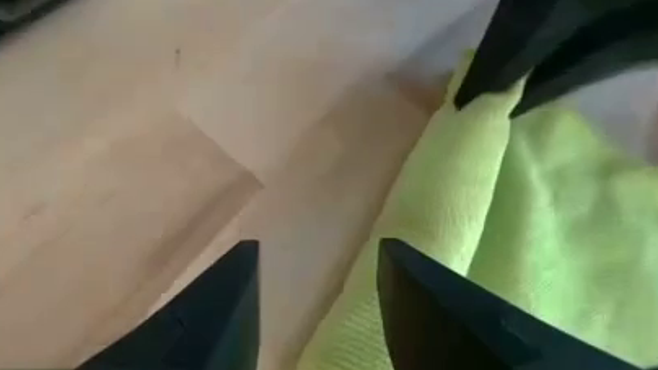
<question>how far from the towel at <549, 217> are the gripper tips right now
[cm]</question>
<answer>Approximately 13.0 cm.</answer>
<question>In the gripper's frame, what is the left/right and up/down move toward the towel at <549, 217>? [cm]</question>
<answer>Right by 9.5 cm; down by 3.0 cm.</answer>
